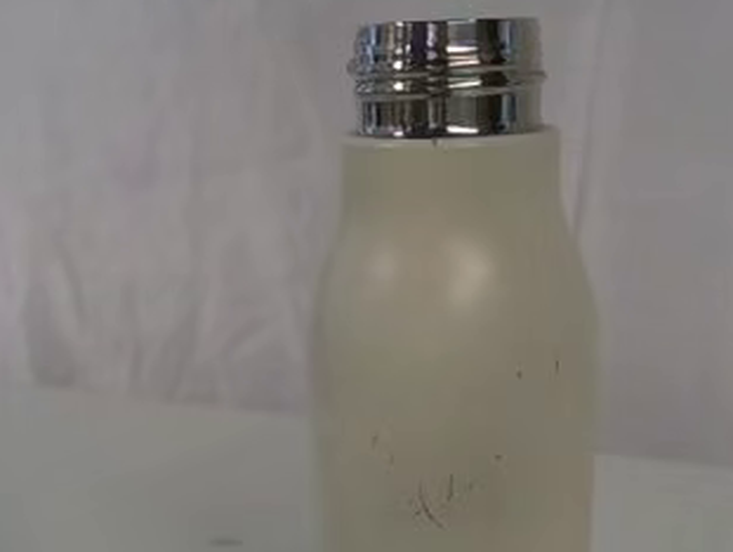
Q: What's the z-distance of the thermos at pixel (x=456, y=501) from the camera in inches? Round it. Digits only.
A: 7
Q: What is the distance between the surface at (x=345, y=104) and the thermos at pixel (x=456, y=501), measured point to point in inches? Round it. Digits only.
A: 18
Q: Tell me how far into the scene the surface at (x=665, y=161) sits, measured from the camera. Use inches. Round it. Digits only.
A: 21
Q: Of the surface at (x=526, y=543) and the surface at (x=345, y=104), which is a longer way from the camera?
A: surface at (x=345, y=104)
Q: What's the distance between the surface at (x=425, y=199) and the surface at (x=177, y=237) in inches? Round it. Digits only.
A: 21
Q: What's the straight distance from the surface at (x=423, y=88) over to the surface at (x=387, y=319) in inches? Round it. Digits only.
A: 2
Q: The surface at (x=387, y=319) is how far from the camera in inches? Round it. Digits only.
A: 8
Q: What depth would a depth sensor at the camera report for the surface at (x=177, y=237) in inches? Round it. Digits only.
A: 27
